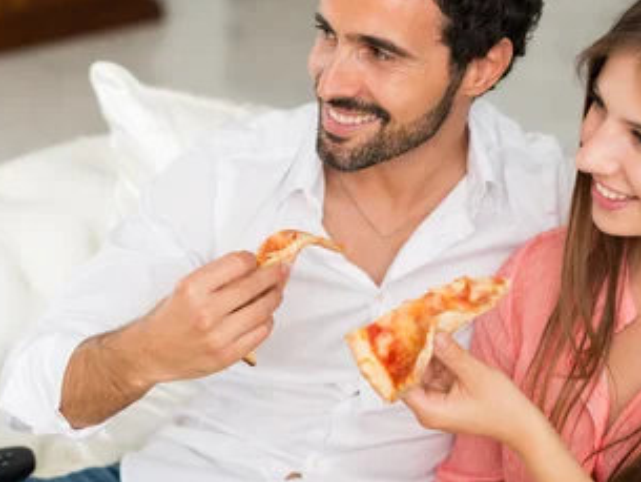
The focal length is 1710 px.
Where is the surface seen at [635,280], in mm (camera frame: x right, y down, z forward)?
(343, 43, 1858)

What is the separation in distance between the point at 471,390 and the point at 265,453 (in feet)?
1.79

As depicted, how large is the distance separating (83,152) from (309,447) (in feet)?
2.38

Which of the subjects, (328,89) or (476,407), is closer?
(476,407)

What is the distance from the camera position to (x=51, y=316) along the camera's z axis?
2006 mm

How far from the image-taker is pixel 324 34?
2.05 meters

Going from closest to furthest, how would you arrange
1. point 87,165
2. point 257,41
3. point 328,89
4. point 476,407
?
point 476,407
point 328,89
point 87,165
point 257,41

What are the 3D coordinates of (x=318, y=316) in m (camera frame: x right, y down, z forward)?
(0.00, 0.09, 2.08)

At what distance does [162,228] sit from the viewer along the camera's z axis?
2.08 metres

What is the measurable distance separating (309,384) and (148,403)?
36 centimetres

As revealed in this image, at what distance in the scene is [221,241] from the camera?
2.09m

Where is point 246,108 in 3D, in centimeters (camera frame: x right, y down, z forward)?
(-11, -20, 252)

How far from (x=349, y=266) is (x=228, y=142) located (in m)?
0.23

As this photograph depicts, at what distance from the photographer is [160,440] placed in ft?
7.13

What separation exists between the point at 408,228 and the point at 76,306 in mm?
417

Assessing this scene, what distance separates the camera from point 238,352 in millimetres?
1759

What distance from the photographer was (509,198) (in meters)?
2.11

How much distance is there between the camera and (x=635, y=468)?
5.69 feet

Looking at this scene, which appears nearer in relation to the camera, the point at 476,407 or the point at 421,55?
the point at 476,407

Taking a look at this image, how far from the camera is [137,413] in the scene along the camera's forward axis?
2359 mm

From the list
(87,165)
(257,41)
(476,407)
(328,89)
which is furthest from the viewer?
(257,41)

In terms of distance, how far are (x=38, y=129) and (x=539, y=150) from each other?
9.76 ft

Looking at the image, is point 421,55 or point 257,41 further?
point 257,41
